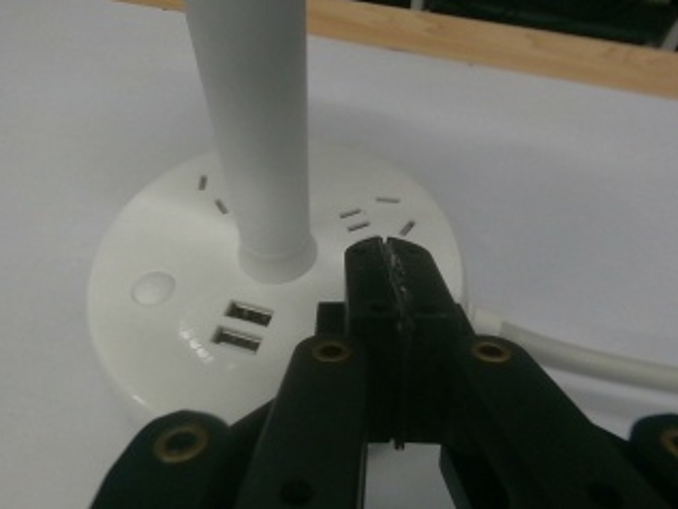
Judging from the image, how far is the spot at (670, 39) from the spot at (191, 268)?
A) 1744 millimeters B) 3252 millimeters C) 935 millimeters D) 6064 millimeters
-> A
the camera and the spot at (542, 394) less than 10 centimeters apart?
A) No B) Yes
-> B
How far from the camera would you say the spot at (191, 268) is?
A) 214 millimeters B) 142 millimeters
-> B
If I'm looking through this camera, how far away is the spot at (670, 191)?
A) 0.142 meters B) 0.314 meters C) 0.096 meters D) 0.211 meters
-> D
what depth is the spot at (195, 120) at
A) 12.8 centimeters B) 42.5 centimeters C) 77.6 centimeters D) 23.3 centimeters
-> D
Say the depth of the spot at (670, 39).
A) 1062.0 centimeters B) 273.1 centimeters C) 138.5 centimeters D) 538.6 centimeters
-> C
